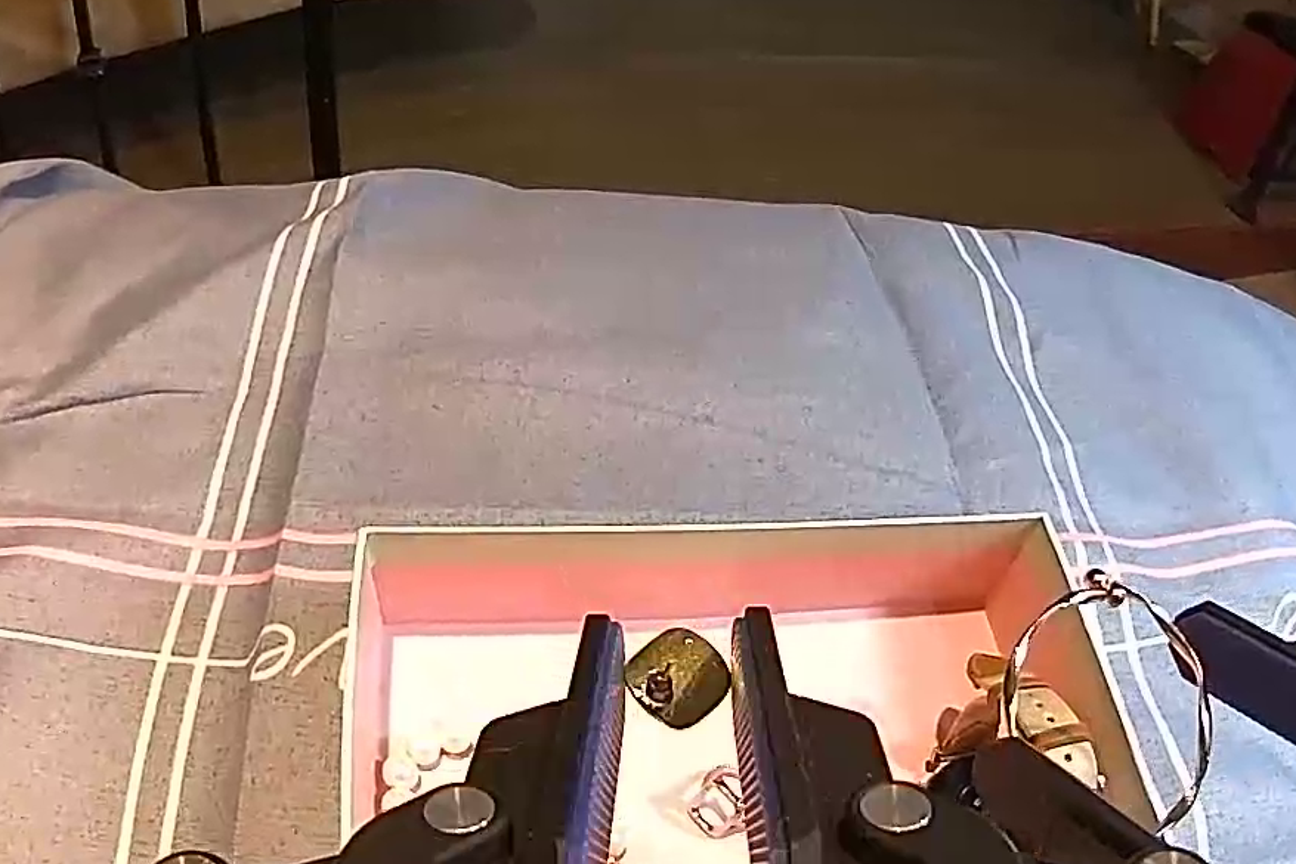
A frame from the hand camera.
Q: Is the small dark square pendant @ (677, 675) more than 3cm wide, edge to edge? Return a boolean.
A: False
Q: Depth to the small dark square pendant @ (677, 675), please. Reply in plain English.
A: It's about 12.5cm away.
